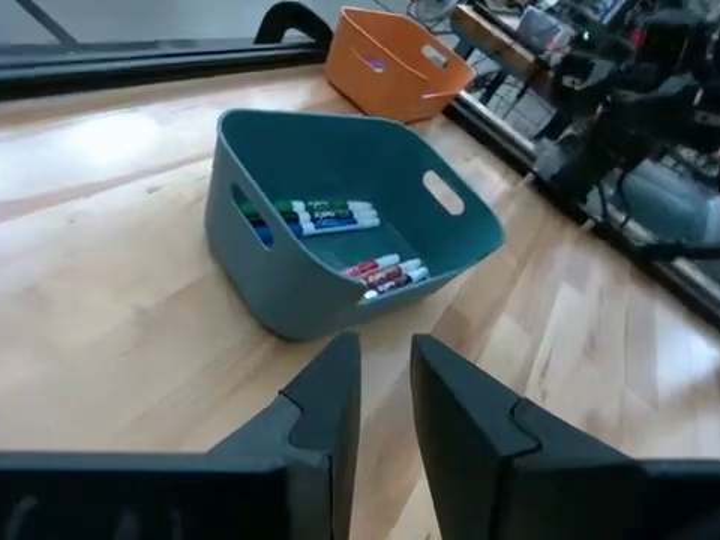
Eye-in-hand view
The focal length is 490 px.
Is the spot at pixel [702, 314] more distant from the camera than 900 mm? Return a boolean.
false

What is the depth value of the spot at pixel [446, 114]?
756 mm

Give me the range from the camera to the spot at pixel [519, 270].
516 mm

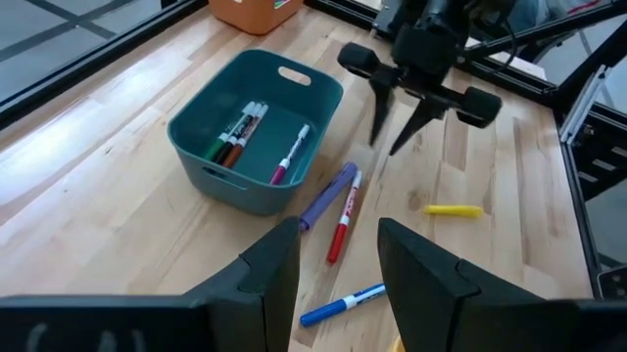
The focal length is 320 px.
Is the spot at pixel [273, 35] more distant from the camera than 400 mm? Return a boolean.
true

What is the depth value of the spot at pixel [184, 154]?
299 mm

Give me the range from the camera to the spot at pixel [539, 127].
619 mm

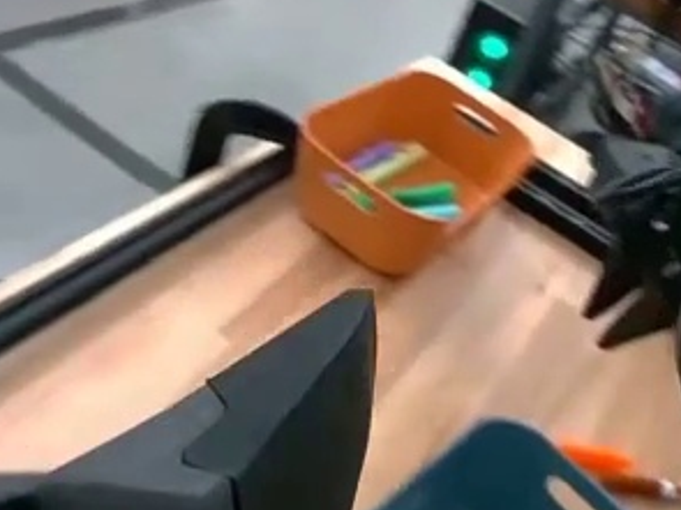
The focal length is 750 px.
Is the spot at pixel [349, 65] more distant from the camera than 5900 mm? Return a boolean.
false

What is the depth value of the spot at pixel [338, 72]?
2630 mm

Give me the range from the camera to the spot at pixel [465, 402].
529 mm

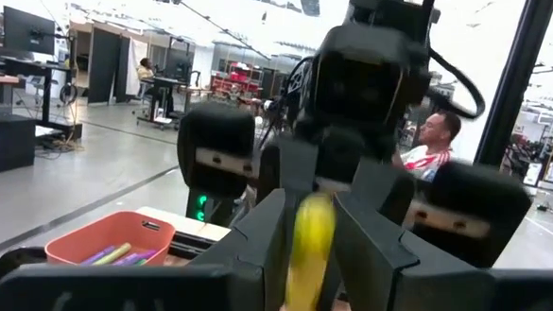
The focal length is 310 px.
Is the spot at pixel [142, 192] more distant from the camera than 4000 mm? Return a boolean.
false

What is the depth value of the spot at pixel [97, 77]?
5003 mm

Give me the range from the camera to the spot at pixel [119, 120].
5797 mm

